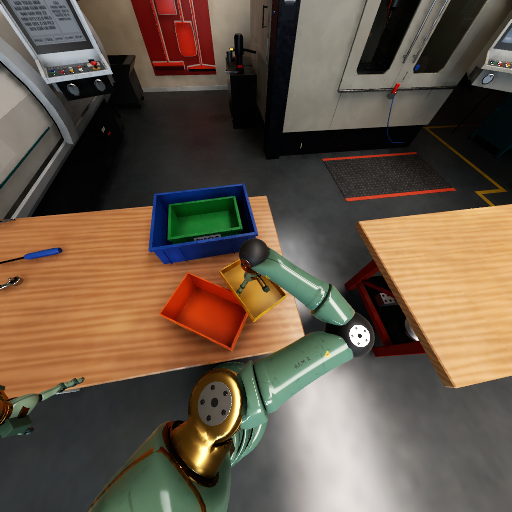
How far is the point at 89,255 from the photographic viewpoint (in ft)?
2.53

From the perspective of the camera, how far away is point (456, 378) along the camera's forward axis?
591mm

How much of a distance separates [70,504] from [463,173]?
5.05 metres

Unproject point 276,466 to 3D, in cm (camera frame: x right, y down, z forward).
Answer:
(12.3, 126.4, 110.4)

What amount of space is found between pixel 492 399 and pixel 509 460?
1.037ft

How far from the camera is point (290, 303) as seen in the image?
2.257 ft

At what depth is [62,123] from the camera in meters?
1.54

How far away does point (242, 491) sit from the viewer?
1.05 m

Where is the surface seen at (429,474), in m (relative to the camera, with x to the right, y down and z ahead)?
(1.041, 1.312, 1.103)

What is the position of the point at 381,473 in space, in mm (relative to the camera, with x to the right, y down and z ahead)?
(751, 1302, 1100)

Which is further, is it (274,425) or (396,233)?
(274,425)

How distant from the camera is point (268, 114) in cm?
229.1

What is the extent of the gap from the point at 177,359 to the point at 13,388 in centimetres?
46.5

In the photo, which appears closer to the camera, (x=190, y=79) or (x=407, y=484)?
(x=407, y=484)

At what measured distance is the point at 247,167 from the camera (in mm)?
2604

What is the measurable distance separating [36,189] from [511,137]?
18.631ft

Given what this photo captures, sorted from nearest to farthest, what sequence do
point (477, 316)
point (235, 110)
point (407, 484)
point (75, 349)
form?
point (75, 349)
point (477, 316)
point (407, 484)
point (235, 110)

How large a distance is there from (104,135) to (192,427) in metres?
3.20

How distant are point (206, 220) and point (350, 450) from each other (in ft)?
5.36

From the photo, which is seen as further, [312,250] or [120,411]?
[312,250]

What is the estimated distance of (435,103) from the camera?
2429 mm

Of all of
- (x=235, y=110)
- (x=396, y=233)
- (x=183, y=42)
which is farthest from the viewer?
(x=183, y=42)

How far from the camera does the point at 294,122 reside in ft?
7.72
